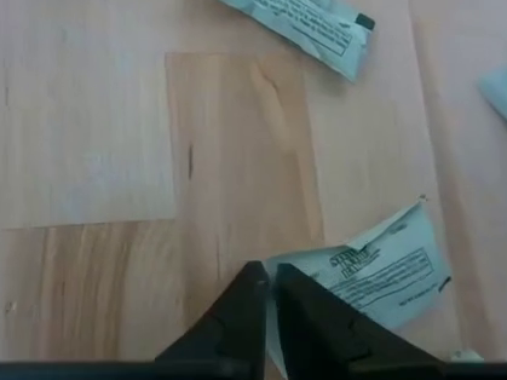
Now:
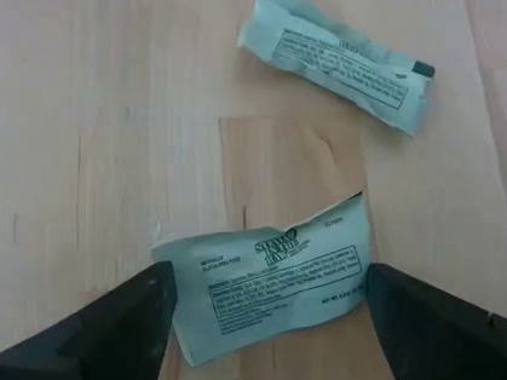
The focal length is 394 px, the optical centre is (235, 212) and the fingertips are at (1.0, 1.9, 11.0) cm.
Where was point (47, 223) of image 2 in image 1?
out of view
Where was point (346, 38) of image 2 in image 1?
out of view
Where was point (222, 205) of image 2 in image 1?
[167, 142]
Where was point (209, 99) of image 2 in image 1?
[154, 31]
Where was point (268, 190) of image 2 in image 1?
[214, 129]
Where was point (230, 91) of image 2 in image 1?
[176, 24]
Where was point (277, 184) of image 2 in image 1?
[223, 123]
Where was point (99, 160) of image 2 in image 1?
[33, 90]
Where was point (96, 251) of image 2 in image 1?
[28, 185]
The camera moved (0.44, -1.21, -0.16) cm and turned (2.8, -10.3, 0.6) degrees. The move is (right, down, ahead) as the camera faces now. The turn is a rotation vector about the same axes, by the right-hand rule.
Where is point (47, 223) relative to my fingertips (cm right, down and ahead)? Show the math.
Match in image 1: out of view, so can't triangulate
Depth by eye ≈ 10.8 cm
Right of the camera = (x − centre x) × depth ÷ focal length = (47 − 235) × 10.8 ÷ 394 = -5.2 cm
Down from the camera = (y − centre y) × depth ÷ focal length = (223 − 212) × 10.8 ÷ 394 = 0.3 cm
Offset = (right, down, depth) − fingertips = (-5.2, 0.3, 10.8) − (1.0, 1.9, 11.0) = (-6.2, -1.6, -0.2) cm
Between the fingers? no
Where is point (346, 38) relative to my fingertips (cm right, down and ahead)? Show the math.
Match in image 1: out of view, so can't triangulate
Depth by eye ≈ 12.1 cm
Right of the camera = (x − centre x) × depth ÷ focal length = (346 − 235) × 12.1 ÷ 394 = 3.4 cm
Down from the camera = (y − centre y) × depth ÷ focal length = (38 − 212) × 12.1 ÷ 394 = -5.3 cm
Offset = (right, down, depth) − fingertips = (3.4, -5.3, 12.1) − (1.0, 1.9, 11.0) = (2.4, -7.2, 1.1) cm
Between the fingers? no
